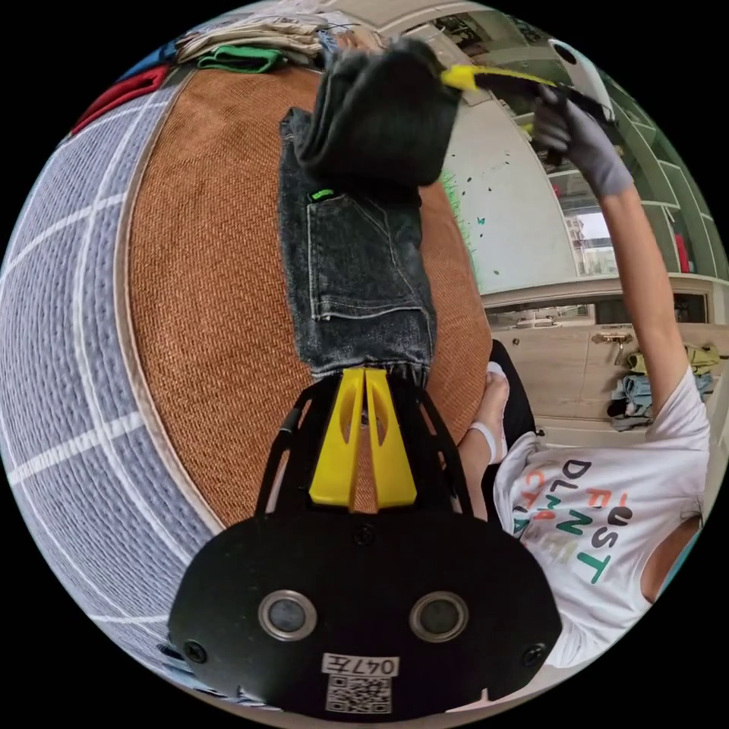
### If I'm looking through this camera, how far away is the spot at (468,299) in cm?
63.3 cm

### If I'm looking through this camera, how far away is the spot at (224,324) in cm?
20.3 cm

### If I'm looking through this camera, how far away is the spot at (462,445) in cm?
57.7 cm

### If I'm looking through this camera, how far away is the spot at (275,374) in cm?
24.4 cm

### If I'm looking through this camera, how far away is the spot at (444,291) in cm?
52.8 cm

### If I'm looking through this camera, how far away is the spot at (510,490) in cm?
58.6 cm

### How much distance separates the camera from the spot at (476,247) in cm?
162.9 cm

